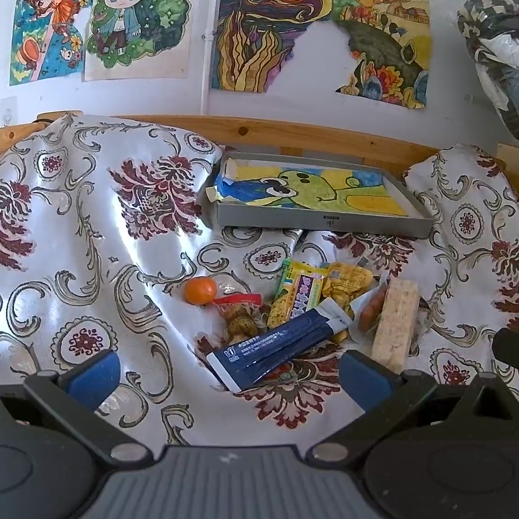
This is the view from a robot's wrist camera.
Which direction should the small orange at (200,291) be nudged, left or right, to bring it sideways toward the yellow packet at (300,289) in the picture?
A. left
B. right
B. right
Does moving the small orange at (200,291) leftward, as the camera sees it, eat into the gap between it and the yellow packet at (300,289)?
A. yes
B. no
B. no
